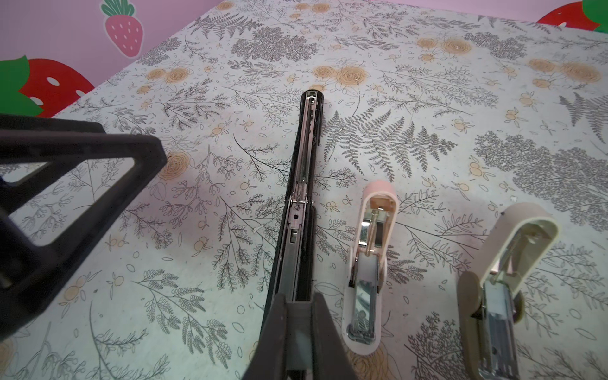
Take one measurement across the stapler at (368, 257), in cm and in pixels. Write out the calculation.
Actual size ≈ 11.4 cm
Opposite edges: (356, 353), (379, 180)
Size in pixels = √((379 - 356)² + (353 - 180)²) = 175 px
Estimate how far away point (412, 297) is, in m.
0.17
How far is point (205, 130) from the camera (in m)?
0.28
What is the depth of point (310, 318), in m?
0.08
